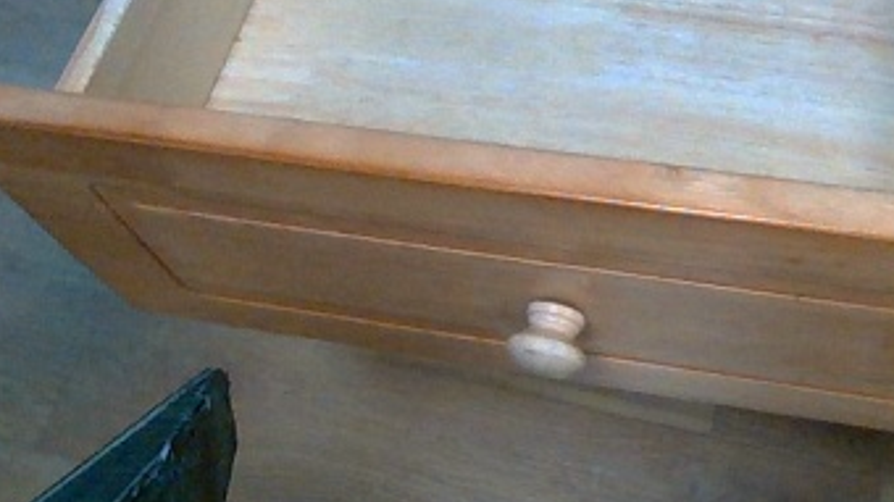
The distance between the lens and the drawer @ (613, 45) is 426mm.
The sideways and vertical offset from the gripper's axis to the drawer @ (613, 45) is 13mm right and 103mm down.
